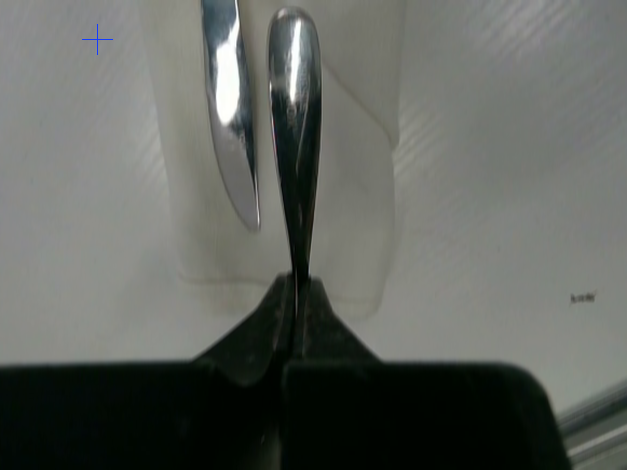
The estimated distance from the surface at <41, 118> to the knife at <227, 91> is 80 millimetres.
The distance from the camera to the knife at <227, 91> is 162 millimetres.
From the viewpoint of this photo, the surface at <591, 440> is 266 millimetres away.
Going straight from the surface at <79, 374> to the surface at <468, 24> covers 161 millimetres.
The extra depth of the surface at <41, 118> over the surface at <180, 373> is 140 millimetres.
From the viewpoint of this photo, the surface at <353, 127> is 168 millimetres away.
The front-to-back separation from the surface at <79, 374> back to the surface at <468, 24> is 114 millimetres.
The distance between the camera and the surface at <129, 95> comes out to 167 millimetres.
